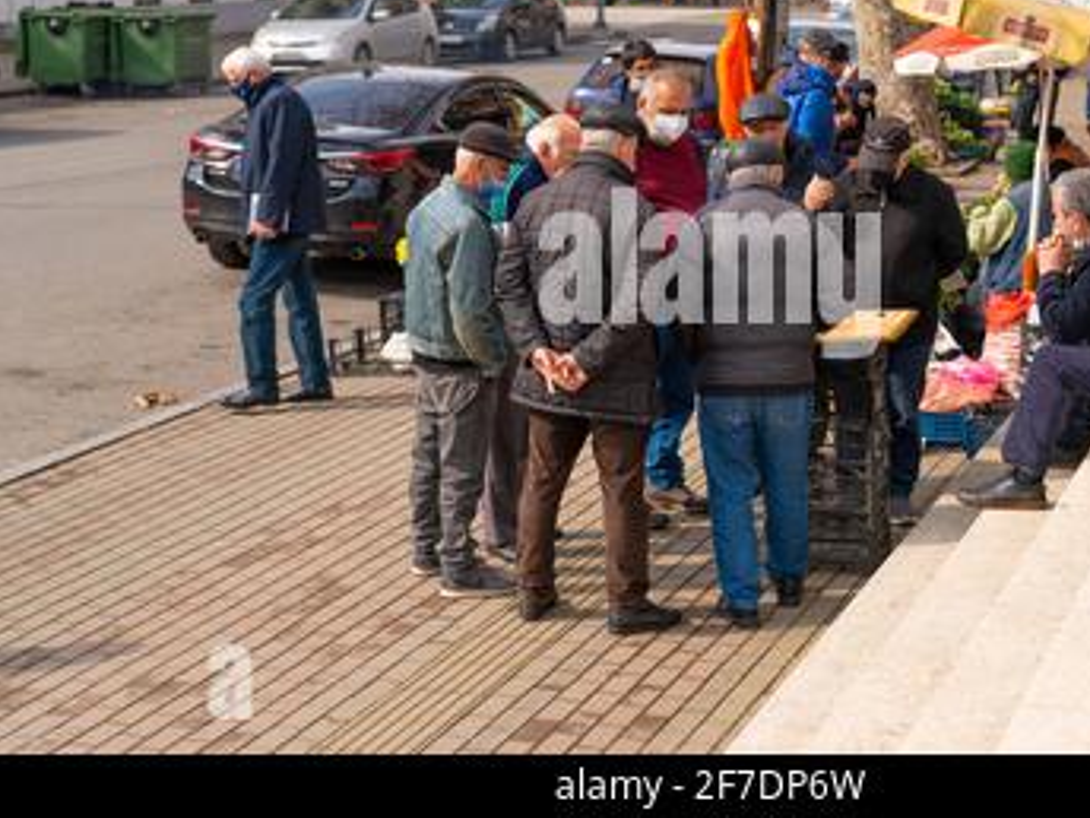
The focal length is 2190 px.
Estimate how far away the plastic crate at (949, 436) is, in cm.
1062.5
